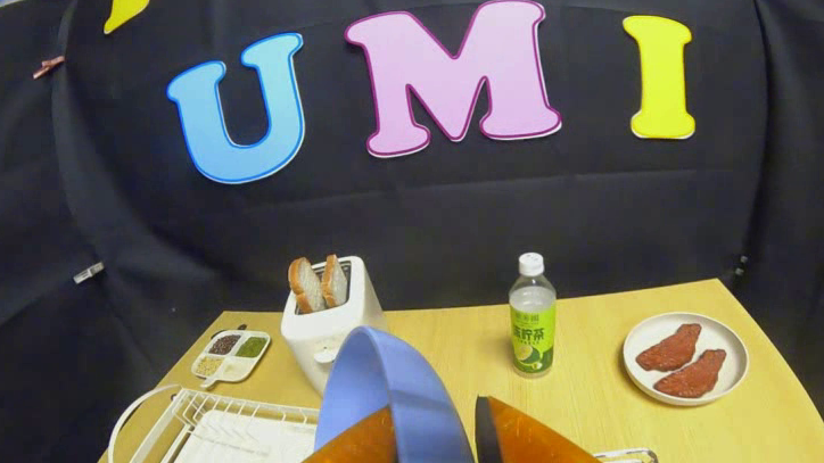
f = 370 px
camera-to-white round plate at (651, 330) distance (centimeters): 53.1
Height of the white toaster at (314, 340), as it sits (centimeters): 18.3
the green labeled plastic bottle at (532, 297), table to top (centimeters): 21.3
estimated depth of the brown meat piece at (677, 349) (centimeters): 47.7
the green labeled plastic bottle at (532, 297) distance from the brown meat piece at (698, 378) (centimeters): 28.8
